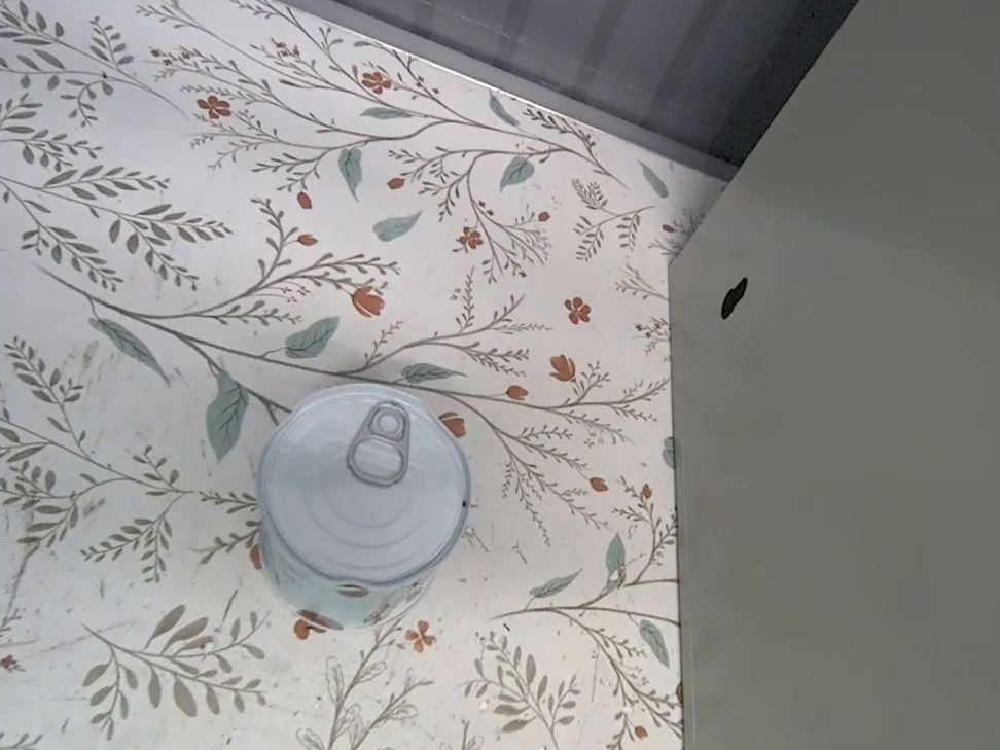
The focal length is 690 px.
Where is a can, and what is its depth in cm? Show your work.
Position in the image: (365, 477)
Opposite edges: (269, 440), (437, 567)
Size in the image = √((437 − 269)² + (567 − 440)²) = 211 px
Actual size ≈ 7.2 cm
Distance from the camera = focal length × actual size / size in the image = 690 × 7.2 / 211 = 23.5 cm
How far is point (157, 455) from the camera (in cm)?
28.5
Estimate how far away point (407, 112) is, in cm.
40.8
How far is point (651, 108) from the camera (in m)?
0.506
